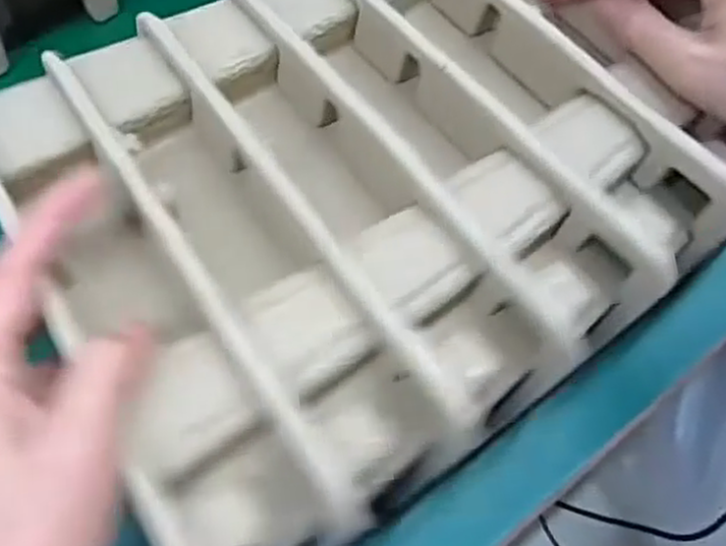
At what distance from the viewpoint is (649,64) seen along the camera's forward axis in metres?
0.337

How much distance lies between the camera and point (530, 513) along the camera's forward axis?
1.342 ft

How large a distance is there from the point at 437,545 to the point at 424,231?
0.622ft

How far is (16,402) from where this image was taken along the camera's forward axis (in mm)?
226

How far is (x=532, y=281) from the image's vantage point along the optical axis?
0.943 ft

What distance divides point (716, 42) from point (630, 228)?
3.51 inches

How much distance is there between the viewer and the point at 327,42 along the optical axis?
353mm

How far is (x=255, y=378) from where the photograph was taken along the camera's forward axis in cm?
25.5

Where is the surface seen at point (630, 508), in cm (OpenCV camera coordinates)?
(33.7, 29.6, 106.1)

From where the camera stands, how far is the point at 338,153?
332 mm

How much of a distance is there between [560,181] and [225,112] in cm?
13.6

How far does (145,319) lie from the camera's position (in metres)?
0.298

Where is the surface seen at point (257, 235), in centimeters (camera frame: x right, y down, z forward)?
(-4.5, -1.6, 30.8)

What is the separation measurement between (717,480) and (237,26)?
30.07 inches

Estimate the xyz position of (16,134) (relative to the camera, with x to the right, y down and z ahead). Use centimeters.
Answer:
(-14.1, -5.6, 28.7)

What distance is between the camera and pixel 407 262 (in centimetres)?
29.5
